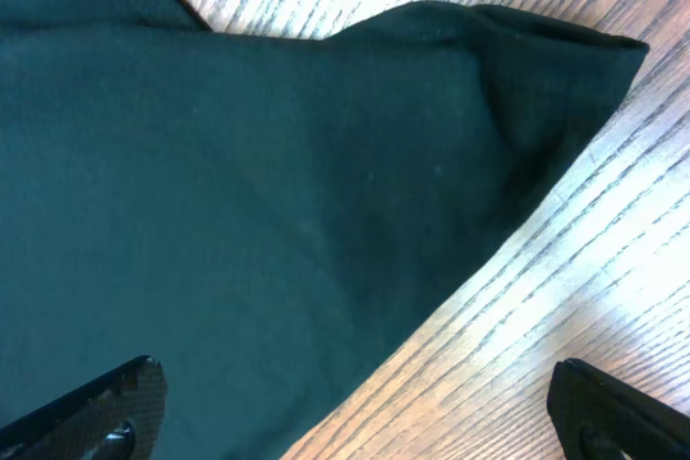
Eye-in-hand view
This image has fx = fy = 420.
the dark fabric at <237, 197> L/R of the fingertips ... Left.
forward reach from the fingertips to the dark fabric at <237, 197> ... 107 mm.
